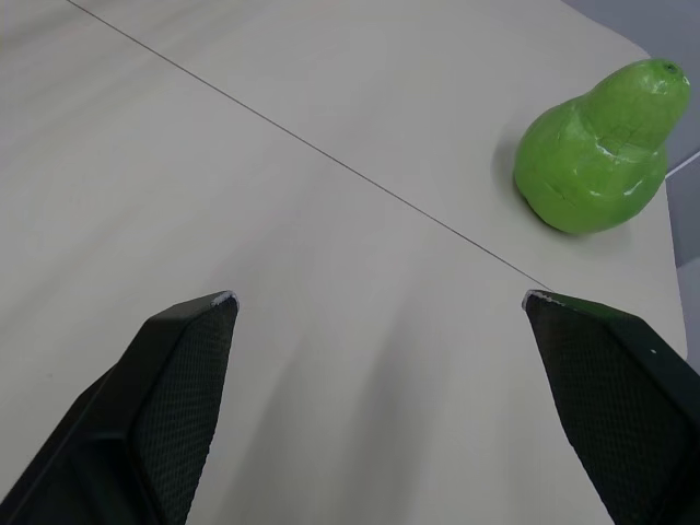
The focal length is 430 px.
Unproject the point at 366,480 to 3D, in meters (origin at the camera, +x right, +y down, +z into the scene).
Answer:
(0.006, 0.076, 0.147)

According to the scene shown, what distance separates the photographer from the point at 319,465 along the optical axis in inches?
5.69

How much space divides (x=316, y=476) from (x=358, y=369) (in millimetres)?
42

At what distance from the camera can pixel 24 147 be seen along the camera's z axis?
0.555 feet

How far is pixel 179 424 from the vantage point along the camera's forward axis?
0.223ft

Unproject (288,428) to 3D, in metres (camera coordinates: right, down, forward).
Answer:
(-0.021, 0.057, 0.147)

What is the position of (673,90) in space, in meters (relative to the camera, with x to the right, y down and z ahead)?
(0.160, -0.085, 0.207)

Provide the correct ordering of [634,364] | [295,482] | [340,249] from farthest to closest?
[340,249] → [295,482] → [634,364]

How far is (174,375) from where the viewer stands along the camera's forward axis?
0.066 metres

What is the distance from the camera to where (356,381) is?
16.4 centimetres

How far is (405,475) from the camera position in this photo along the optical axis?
0.501 ft

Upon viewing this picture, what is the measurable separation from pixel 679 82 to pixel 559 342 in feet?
0.662

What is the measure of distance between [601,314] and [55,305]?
0.525 ft

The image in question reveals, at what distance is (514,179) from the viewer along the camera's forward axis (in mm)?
271

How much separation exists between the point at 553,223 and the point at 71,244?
0.806ft

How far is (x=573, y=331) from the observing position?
0.081m

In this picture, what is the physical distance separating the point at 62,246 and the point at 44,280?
15mm

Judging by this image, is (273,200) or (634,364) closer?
(634,364)

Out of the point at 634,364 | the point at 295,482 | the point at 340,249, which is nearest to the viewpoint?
the point at 634,364

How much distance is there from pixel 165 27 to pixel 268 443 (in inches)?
8.85

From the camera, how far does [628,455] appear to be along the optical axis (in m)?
0.066

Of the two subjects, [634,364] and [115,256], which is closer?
[634,364]

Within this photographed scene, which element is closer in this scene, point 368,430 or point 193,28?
point 368,430
